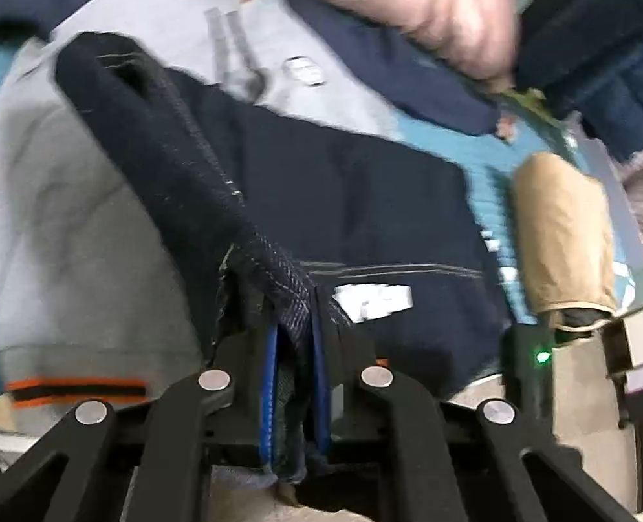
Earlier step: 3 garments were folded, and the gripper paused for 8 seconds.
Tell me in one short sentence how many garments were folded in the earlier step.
In the earlier step, 3 garments were folded.
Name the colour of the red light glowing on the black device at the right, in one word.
Green.
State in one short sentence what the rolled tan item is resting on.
The rolled tan item is resting on a light blue surface.
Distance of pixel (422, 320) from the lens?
38.2 cm
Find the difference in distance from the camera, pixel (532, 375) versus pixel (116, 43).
9.2 cm
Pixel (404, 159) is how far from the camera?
44.1 cm
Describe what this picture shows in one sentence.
A black gripper holds part of a dark piece of fabric above a surface spread with grey, navy and other cloth items, with a rolled tan item at the right.
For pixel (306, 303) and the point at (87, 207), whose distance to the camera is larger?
The point at (87, 207)
